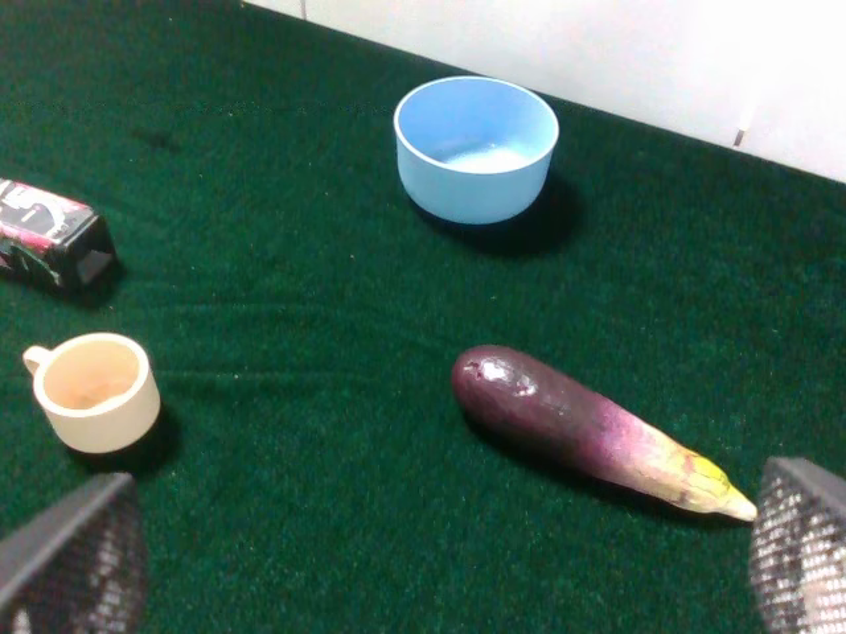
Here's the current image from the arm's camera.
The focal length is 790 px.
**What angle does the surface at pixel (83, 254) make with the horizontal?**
90 deg

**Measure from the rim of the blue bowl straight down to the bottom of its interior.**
0.051 metres

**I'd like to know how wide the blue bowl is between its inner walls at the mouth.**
0.115 metres

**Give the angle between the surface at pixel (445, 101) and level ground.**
75 deg

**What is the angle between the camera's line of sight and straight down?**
43 deg

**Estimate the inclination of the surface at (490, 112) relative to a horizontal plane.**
76 deg

